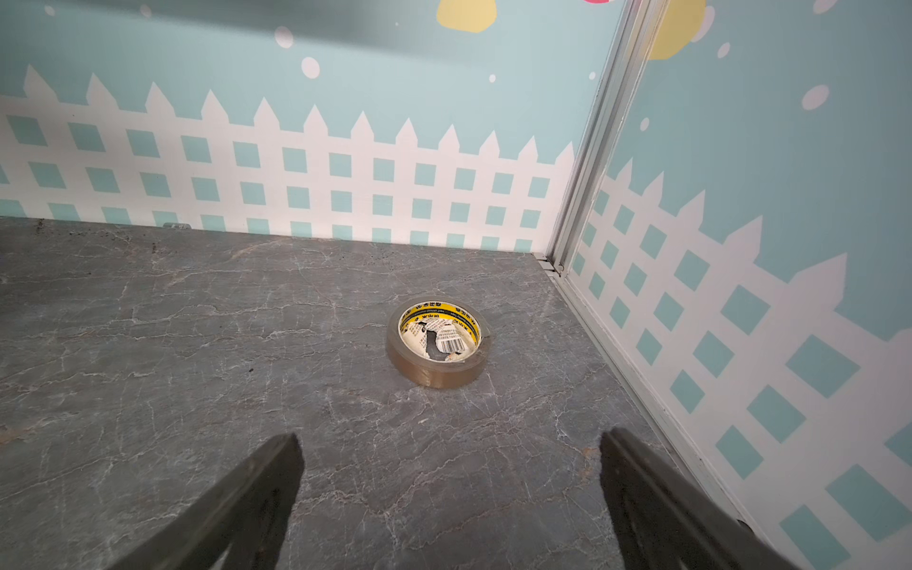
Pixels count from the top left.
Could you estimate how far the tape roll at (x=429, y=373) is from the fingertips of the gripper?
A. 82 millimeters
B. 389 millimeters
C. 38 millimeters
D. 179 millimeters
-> D
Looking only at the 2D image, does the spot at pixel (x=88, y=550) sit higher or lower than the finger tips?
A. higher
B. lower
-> B
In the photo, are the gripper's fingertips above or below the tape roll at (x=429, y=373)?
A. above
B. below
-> B
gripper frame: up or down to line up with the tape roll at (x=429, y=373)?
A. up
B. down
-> B
